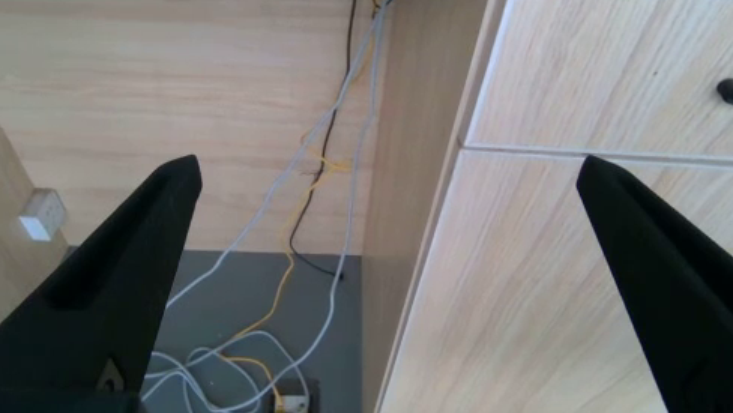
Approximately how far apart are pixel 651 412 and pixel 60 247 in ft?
4.147

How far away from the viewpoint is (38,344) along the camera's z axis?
74 millimetres

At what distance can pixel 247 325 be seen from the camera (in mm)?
1133

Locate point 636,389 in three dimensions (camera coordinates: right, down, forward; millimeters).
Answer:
(384, 261, 712)

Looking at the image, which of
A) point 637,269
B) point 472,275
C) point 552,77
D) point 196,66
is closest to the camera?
point 637,269

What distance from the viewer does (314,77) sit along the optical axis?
875 mm

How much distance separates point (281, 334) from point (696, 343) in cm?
109.8

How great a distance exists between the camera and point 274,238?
1.217 metres

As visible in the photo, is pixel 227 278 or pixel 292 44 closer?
pixel 292 44

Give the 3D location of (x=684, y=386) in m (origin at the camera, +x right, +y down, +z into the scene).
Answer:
(0.058, 0.033, 0.091)

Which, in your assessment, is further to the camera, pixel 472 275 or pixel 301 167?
pixel 301 167

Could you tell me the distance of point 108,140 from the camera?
98.6 centimetres

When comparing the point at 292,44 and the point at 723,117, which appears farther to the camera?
the point at 292,44

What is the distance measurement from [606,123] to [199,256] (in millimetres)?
1079

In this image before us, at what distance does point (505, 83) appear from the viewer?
319 millimetres

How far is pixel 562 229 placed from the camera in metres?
0.450

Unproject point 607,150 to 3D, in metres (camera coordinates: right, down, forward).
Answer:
(0.181, -0.041, 0.370)

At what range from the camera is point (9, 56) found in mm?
836

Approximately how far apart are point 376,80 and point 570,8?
601 mm

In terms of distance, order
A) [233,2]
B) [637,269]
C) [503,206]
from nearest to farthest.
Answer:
1. [637,269]
2. [503,206]
3. [233,2]

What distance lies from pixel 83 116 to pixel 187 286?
0.459 meters

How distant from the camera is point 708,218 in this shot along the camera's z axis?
44.2cm

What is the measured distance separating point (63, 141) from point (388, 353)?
79.8 centimetres
